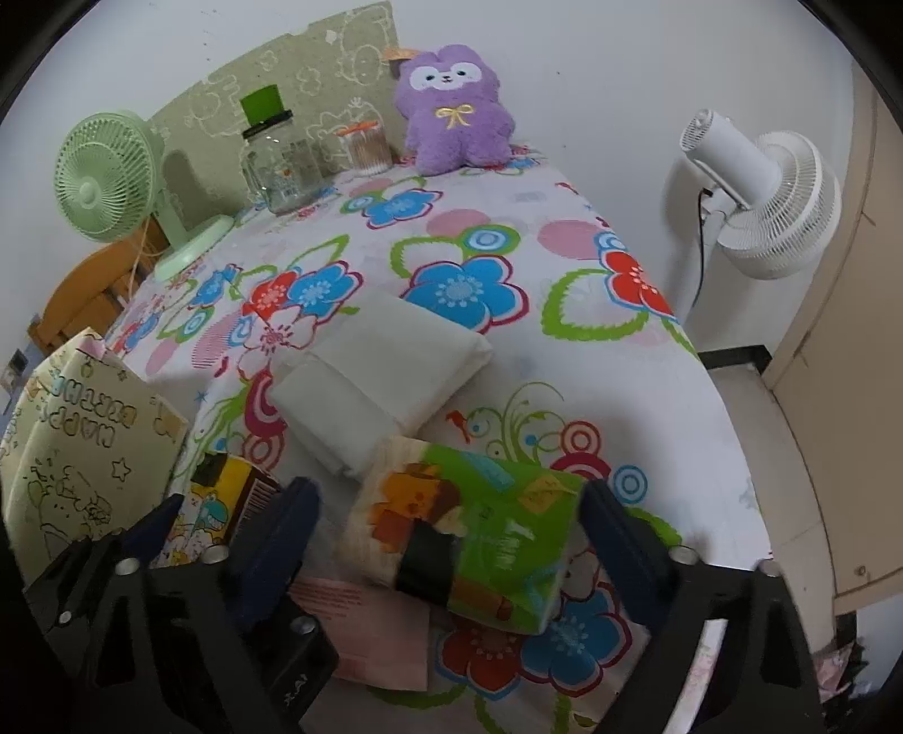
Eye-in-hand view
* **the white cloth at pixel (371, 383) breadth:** 8.6 centimeters
